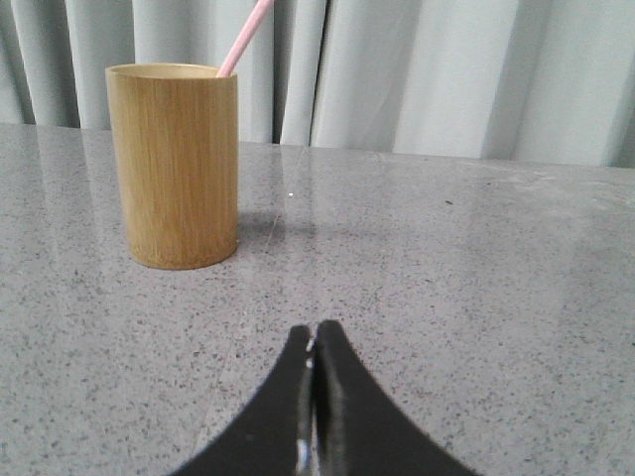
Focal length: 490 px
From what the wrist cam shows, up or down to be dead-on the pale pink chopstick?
Up.

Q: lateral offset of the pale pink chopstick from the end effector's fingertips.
4.4 cm left.

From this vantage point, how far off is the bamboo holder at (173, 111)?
29.5 cm.

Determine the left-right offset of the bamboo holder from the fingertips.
8.9 cm left.

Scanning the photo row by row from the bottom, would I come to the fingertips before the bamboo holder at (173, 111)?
Yes.

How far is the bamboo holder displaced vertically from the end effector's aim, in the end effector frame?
3.2 cm up.

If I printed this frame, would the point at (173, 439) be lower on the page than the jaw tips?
Yes.

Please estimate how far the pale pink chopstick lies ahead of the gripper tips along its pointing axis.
22.6 cm.

